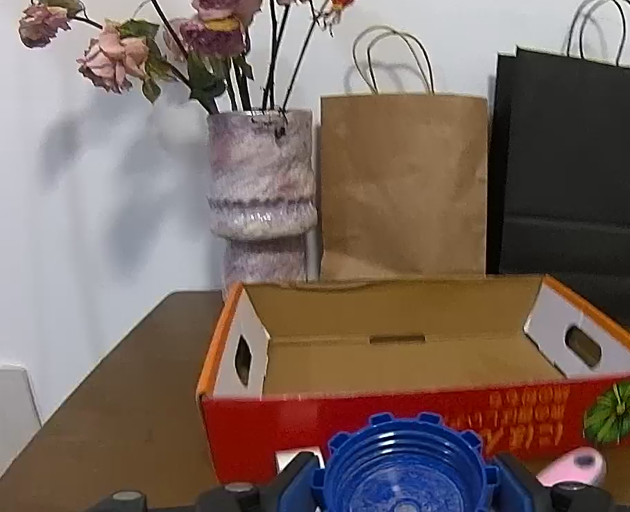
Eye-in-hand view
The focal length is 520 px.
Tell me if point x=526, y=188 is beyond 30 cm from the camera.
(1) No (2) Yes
2
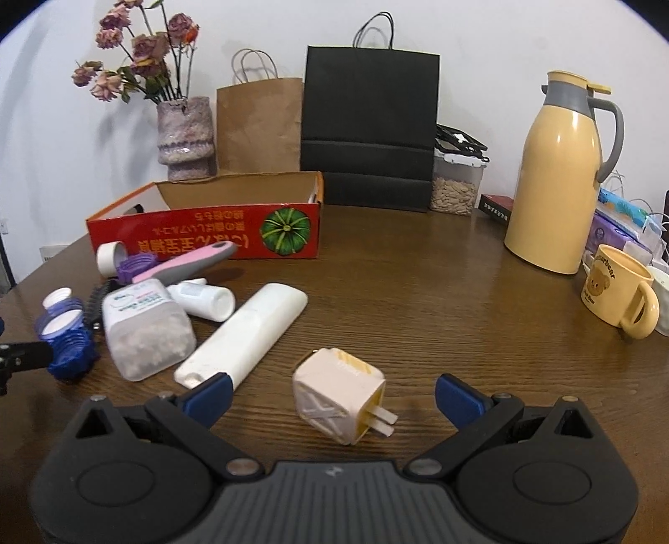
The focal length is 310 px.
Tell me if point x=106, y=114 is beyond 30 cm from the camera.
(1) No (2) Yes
2
